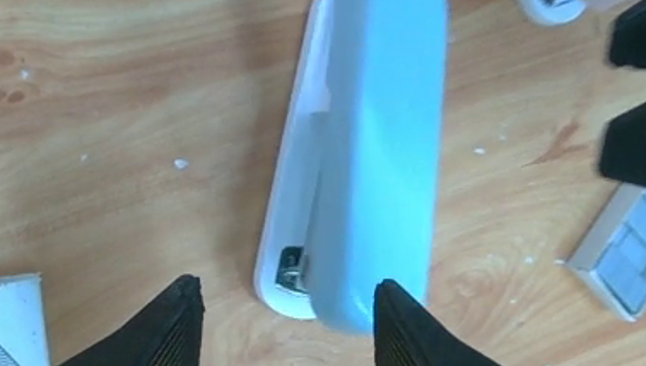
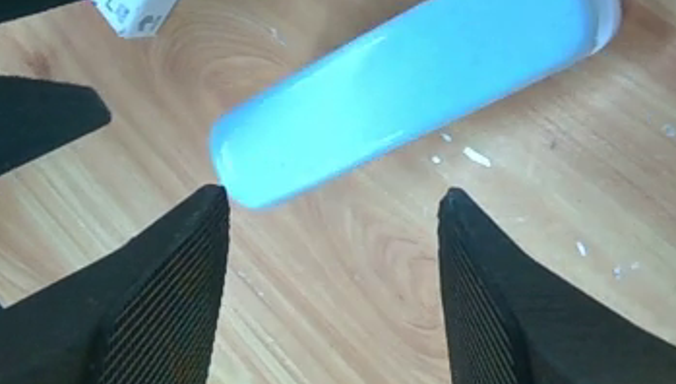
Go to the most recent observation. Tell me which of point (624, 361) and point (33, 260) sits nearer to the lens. Point (624, 361).
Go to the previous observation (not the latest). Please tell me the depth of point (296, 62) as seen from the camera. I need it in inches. 9.3 in.
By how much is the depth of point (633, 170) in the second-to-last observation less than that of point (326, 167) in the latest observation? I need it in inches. 2.4 in.
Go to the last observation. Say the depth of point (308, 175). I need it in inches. 8.3 in.
